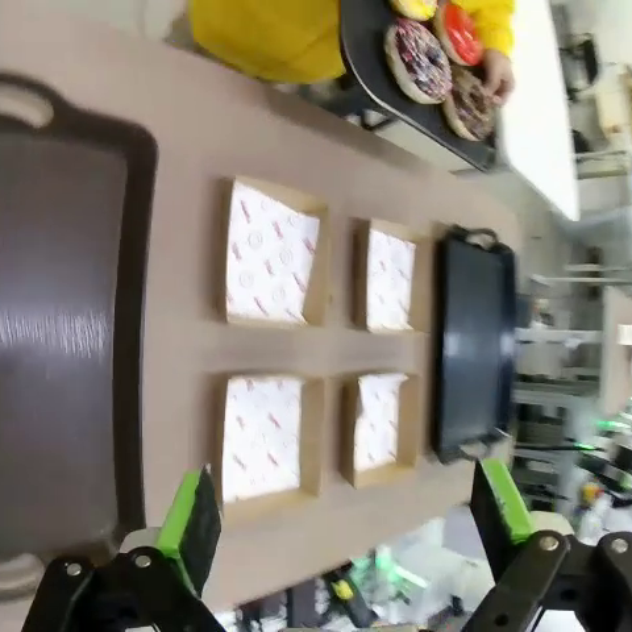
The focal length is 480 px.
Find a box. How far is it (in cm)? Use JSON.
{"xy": [278, 224], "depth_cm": 51.5}
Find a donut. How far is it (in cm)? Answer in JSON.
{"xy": [418, 62], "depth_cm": 50.9}
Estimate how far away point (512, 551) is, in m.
0.10
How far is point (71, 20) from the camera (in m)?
0.32
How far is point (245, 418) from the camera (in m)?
0.49
